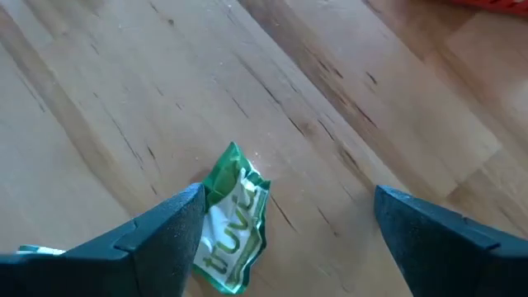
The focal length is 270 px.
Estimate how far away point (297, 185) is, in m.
0.10
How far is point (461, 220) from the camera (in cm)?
7.4
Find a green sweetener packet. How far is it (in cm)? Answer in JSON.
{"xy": [232, 247], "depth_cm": 9.8}
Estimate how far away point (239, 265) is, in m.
0.10
